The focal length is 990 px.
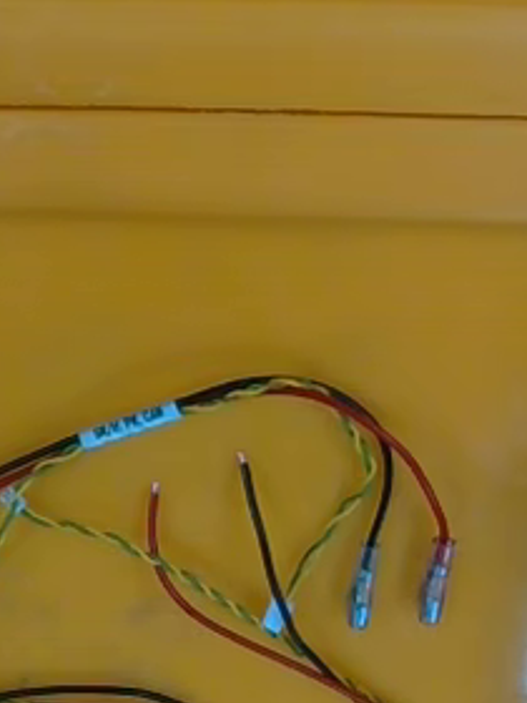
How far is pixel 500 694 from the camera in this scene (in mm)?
259

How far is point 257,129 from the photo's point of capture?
0.142 meters

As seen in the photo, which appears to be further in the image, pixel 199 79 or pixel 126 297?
pixel 126 297

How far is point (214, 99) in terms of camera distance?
0.140 meters

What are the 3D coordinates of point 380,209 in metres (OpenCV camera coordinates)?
(0.017, -0.021, 0.147)

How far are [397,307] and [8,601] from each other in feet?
0.390

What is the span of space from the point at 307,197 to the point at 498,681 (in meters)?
0.163

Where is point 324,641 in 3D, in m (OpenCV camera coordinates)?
(0.015, 0.073, 0.250)

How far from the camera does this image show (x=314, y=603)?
0.246 metres

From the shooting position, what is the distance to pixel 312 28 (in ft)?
0.454

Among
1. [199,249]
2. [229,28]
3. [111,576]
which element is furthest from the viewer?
[111,576]

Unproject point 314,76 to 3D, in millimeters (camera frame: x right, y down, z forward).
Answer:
(7, -39, 140)

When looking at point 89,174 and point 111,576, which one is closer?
point 89,174

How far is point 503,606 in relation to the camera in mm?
250

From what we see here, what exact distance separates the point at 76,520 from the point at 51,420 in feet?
0.088

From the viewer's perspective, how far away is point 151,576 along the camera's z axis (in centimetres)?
24.1

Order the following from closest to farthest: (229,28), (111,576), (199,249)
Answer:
(229,28), (199,249), (111,576)

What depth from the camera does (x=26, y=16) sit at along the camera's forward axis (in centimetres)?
13.5

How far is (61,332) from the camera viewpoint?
0.217 meters

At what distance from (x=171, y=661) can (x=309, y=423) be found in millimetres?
74

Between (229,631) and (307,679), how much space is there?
0.083ft

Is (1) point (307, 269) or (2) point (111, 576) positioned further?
(2) point (111, 576)

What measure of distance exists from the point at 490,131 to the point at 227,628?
5.90 inches
